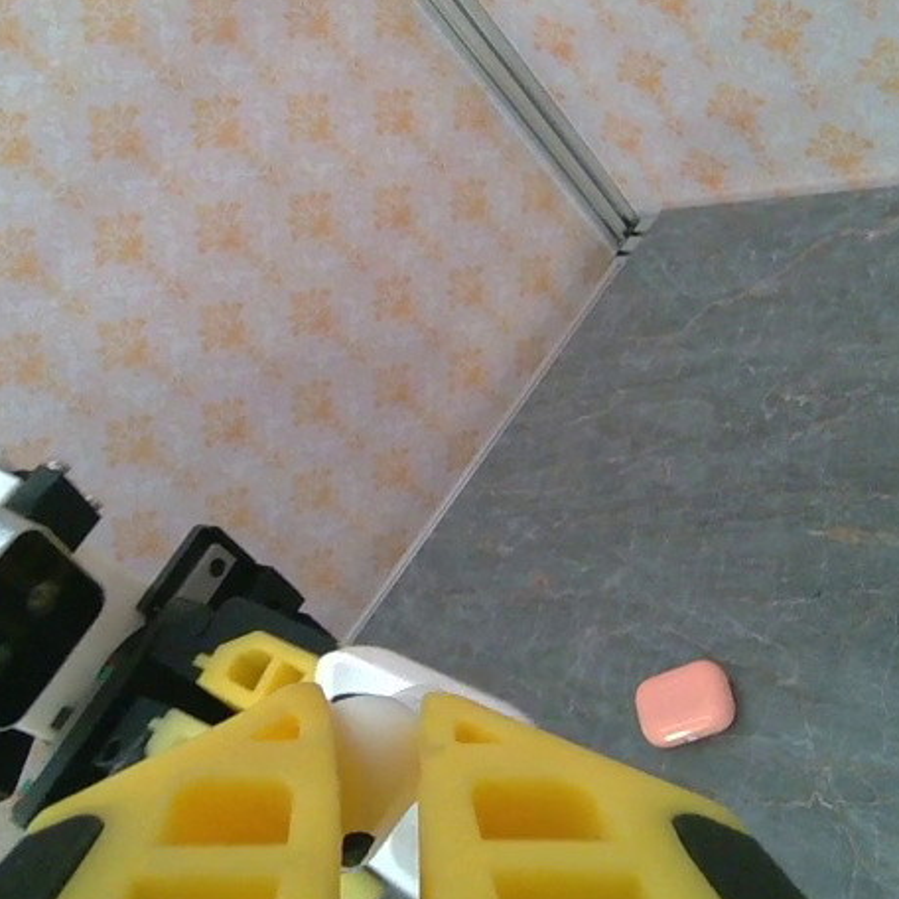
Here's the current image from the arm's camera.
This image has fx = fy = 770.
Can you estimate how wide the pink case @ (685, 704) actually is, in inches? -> 2.3in.
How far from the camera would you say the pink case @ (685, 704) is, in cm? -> 46.9cm.
